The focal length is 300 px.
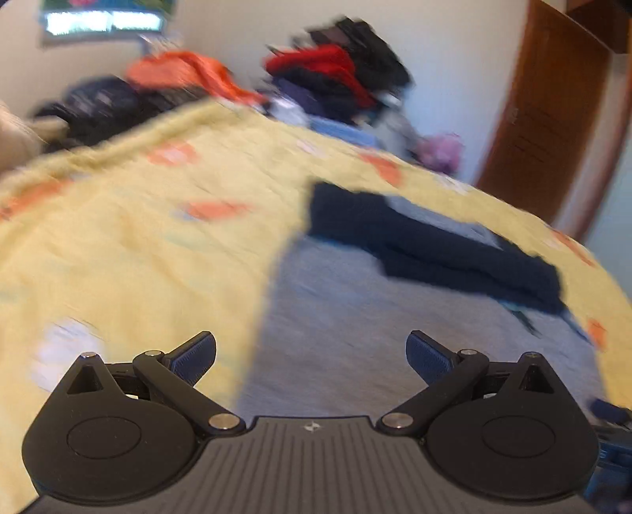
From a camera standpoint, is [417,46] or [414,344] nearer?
[414,344]

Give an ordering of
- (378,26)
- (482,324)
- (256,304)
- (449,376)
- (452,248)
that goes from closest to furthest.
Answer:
(449,376), (256,304), (482,324), (452,248), (378,26)

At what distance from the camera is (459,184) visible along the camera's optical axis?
2.162 feet

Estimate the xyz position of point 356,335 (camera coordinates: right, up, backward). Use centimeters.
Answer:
(3.5, -5.6, -22.3)

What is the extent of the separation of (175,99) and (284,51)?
4.306ft

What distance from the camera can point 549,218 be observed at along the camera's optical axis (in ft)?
6.479

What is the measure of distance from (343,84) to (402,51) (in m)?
0.869

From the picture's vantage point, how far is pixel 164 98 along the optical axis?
1.937ft

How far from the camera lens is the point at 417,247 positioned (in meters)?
0.326

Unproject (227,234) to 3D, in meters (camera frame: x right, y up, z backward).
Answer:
(-0.084, 0.029, -0.291)

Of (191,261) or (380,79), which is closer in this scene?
(191,261)

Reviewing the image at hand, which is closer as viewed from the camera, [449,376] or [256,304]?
[449,376]

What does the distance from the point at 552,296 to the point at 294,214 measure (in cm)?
38.4

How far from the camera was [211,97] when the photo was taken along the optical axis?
0.691 metres

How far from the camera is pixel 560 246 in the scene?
55.1 centimetres

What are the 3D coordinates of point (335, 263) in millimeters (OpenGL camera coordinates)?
(24, 0, -288)

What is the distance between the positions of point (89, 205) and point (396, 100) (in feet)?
6.281

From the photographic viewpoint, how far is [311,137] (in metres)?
0.643

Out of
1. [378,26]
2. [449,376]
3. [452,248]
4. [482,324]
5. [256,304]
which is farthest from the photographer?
[378,26]

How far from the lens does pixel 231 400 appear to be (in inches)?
6.36

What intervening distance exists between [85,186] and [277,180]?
0.932 ft

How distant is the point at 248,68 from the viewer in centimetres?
217.0

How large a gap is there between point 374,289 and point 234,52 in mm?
2747
